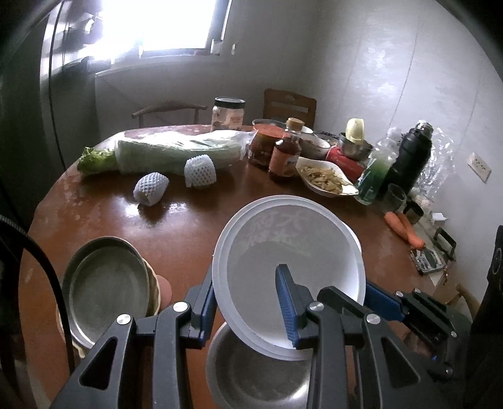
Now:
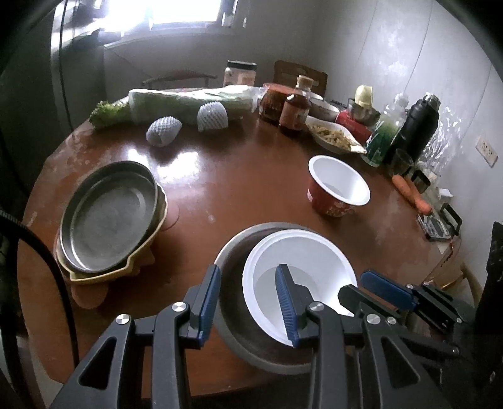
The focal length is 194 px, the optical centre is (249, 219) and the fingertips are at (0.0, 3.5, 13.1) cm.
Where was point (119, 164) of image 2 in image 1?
[108, 239]
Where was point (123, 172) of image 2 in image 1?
[112, 247]
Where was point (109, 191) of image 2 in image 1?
[101, 266]
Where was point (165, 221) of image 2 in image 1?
[161, 305]
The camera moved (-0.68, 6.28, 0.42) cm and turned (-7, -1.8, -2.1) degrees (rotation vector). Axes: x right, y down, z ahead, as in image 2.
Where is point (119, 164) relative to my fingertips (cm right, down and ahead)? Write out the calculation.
Match in image 1: (108, 239)
Lens distortion: too large to triangulate
Depth ≈ 19.2 cm
Right of the camera ≈ -16.1 cm
Down from the camera ≈ -6.8 cm
Offset = (right, down, depth) − fingertips = (-16.1, -6.8, 19.2) − (0.0, 3.5, 13.1) = (-16.1, -10.3, 6.1) cm
Between the fingers? no
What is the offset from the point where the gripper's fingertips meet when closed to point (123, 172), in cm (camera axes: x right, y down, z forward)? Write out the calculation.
Match in image 1: (112, 247)
Lens distortion: too large to triangulate
Depth ≈ 19.7 cm
Right of the camera ≈ -15.7 cm
Down from the camera ≈ -5.8 cm
Offset = (right, down, depth) − fingertips = (-15.7, -5.8, 19.7) − (0.0, 3.5, 13.1) = (-15.7, -9.3, 6.6) cm
Between the fingers? no
